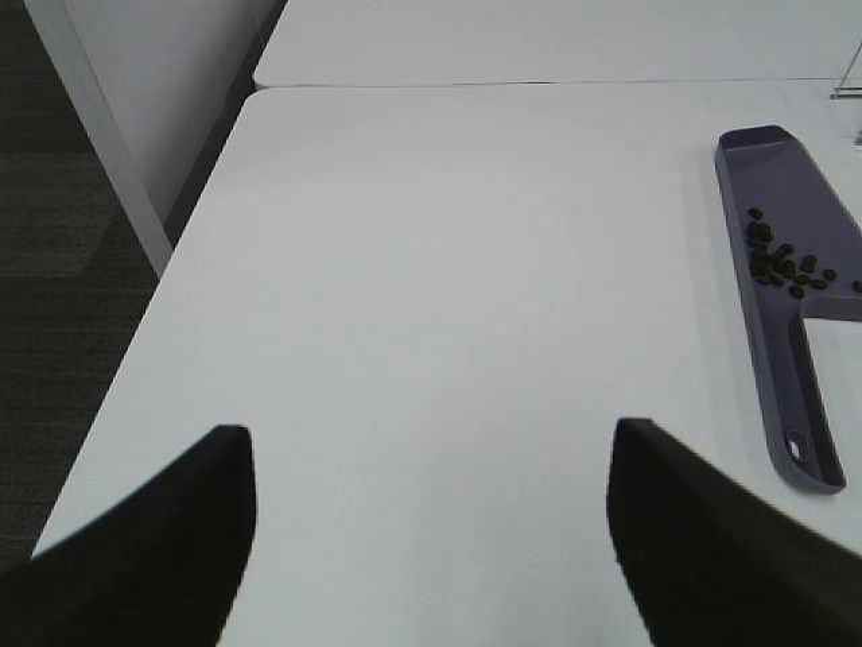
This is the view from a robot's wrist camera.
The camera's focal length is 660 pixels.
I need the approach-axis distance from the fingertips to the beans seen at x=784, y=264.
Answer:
13.9 inches.
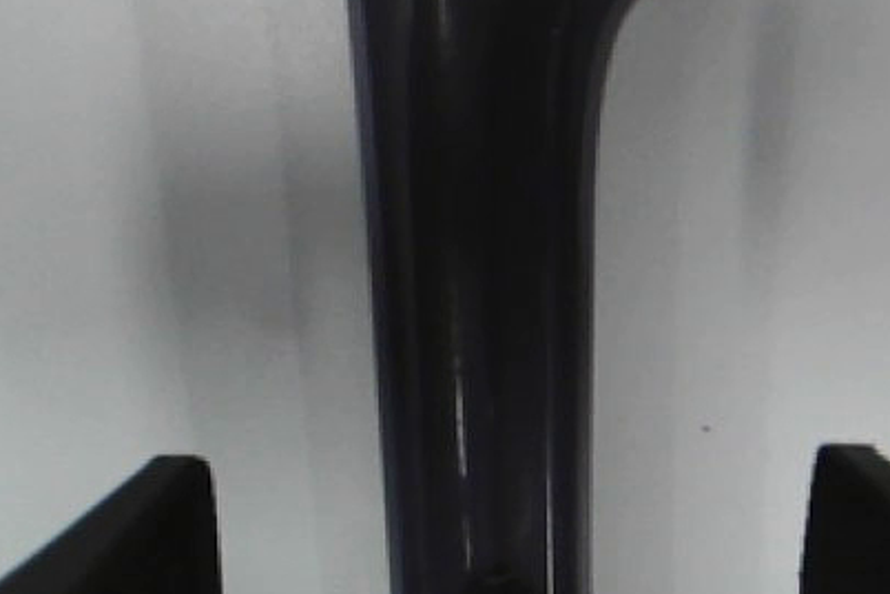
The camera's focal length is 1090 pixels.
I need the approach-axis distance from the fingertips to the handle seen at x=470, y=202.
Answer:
1.7 inches.
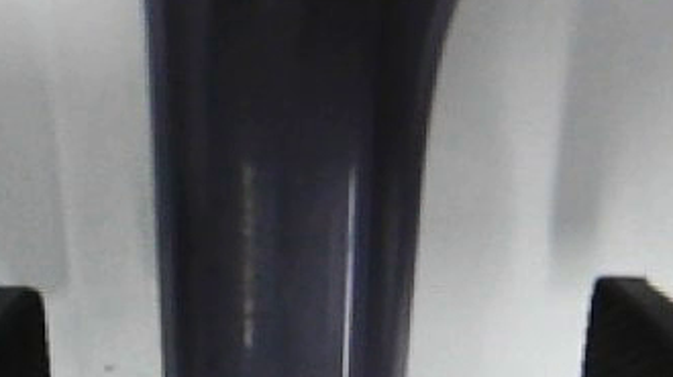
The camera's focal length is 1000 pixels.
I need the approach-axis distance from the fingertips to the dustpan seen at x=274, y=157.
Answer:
0.7 inches.
